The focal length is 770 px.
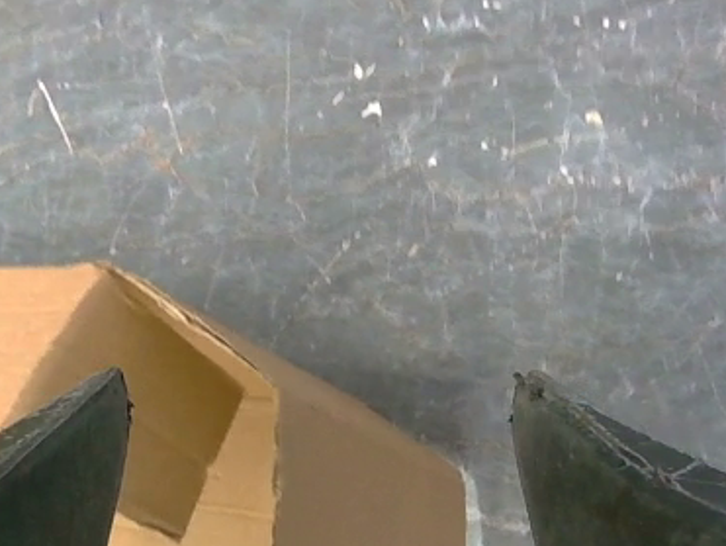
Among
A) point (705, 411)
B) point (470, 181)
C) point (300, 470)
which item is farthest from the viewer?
point (470, 181)

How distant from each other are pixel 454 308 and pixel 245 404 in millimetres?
121

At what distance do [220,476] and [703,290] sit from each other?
0.25 m

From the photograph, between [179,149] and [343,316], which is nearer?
[343,316]

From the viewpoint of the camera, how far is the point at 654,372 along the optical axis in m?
0.32

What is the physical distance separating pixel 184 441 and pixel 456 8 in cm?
27.0

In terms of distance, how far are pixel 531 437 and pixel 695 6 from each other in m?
0.28

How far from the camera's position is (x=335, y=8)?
1.395 ft

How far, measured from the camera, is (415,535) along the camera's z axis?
27.1cm

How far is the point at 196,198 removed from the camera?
0.44m

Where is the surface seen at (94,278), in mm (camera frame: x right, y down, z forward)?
(-75, 2, 210)

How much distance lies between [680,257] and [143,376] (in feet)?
0.75

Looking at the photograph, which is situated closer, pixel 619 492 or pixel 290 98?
pixel 619 492

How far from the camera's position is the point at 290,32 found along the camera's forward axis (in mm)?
434

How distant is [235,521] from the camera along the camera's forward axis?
38.1cm

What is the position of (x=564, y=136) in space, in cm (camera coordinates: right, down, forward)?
(9.2, -6.3, 35.8)

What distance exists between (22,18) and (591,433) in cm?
54.4

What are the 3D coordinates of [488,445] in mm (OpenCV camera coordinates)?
(55, 77, 341)

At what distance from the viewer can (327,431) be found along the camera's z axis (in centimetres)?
21.6

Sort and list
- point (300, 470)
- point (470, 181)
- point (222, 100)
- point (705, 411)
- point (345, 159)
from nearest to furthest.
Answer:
point (300, 470) < point (705, 411) < point (470, 181) < point (345, 159) < point (222, 100)

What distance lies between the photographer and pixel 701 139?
0.33m

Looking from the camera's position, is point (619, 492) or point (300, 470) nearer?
point (619, 492)

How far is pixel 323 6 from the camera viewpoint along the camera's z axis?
429 mm
